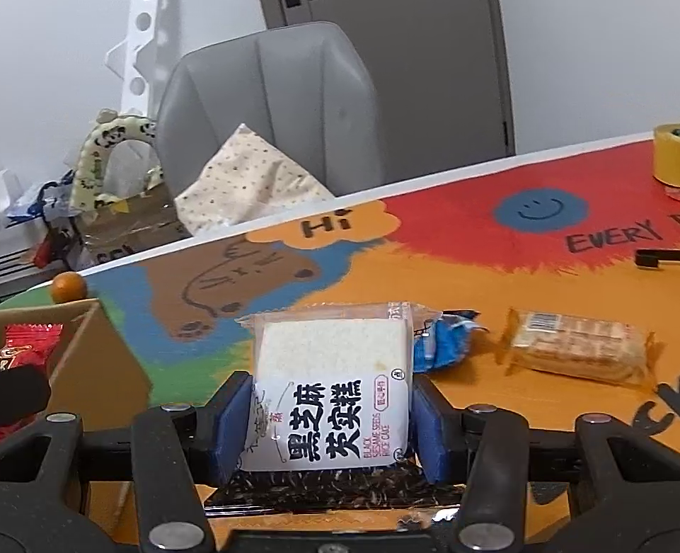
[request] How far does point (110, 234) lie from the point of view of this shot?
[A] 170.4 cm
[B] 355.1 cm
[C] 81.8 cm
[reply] A
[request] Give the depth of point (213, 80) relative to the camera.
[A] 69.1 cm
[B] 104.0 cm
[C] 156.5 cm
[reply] B
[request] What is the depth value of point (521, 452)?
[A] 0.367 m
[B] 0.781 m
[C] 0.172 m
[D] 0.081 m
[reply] D
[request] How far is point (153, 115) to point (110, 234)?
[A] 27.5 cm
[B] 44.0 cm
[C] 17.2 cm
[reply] B
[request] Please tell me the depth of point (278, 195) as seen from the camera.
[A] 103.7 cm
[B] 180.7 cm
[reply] A
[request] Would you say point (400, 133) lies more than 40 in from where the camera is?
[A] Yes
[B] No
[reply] A
